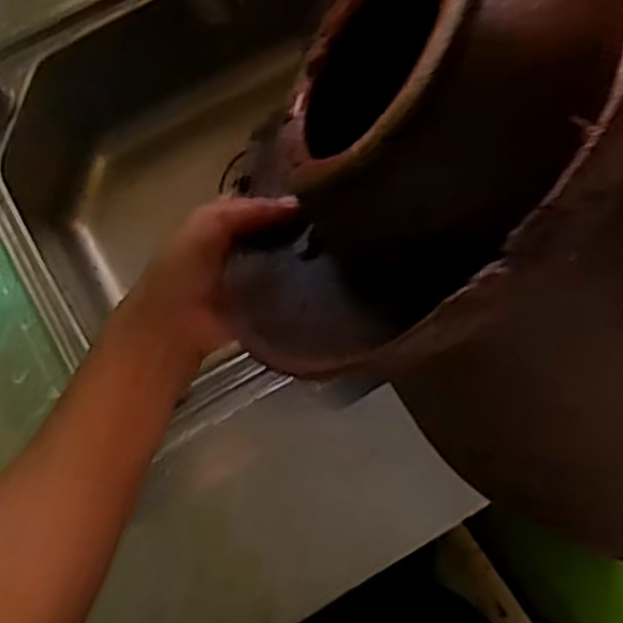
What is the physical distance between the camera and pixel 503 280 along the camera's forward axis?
21.4 cm

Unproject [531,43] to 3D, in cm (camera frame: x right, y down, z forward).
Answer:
(7.6, -9.4, 25.2)

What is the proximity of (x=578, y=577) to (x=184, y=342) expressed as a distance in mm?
619

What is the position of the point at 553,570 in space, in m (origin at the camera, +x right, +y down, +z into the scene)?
(0.272, 0.290, 0.877)

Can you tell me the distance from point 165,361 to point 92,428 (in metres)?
0.049

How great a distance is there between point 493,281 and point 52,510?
0.766 feet

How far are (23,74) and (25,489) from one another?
0.363 metres

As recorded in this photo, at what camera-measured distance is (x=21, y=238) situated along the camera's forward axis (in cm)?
53.1

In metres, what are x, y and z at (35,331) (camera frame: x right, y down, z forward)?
(-0.197, 0.013, 0.511)

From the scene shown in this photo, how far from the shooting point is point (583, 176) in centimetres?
19.8

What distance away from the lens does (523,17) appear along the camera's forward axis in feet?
0.823

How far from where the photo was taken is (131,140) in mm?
718

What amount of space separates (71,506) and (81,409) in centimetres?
4.5

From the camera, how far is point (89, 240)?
2.264 feet

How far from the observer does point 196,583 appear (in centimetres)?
49.5

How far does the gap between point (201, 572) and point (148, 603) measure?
0.039m

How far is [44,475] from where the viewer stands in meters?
0.340

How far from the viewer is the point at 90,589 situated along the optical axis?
34.7 cm
